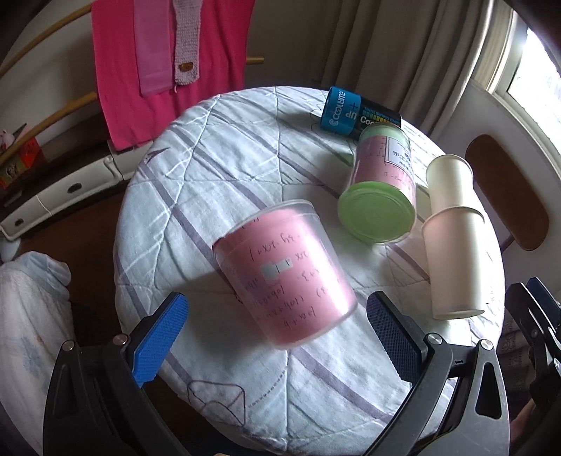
Query: If the robot picked up the pink cup, would it need to carry it left or right to reach the bright pink towel seen at (x=135, y=119)?
Result: Left.
Query: Hey, can you tell me if the pink cup is narrower than 2 centimetres?
Result: No.
Query: Tell me whether the bright pink towel seen at (x=135, y=119) has to head closer to the camera or farther from the camera to reach the pink cup.
Result: Closer.
Query: On the screen, to get to the bright pink towel seen at (x=135, y=119), which vertical direction does the pink cup need to take?
Result: Up.
